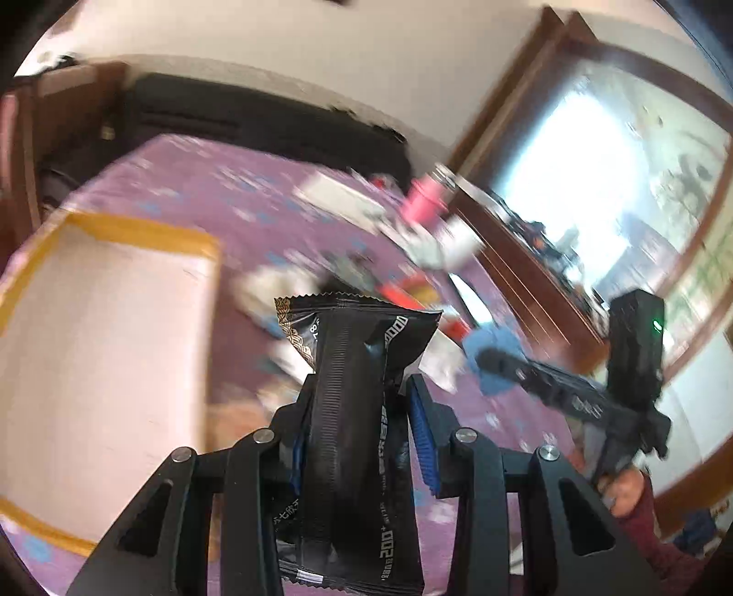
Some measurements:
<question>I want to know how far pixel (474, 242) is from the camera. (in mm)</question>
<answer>578 millimeters or so.</answer>
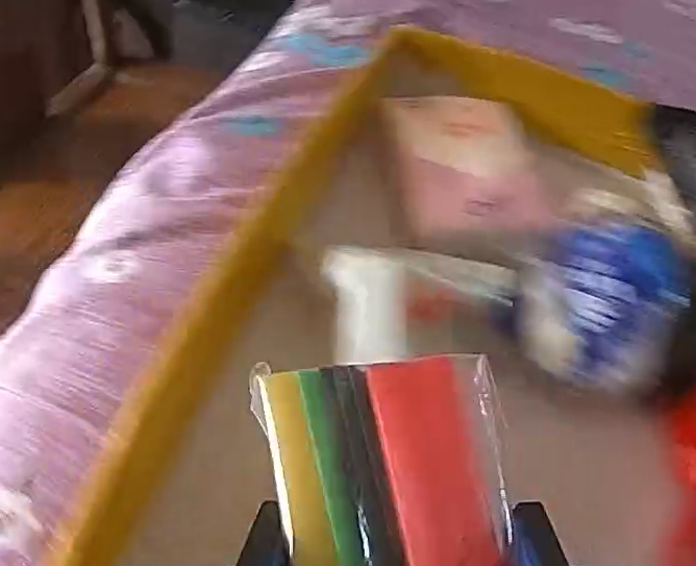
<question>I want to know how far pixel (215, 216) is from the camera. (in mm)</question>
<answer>226 millimeters or so.</answer>
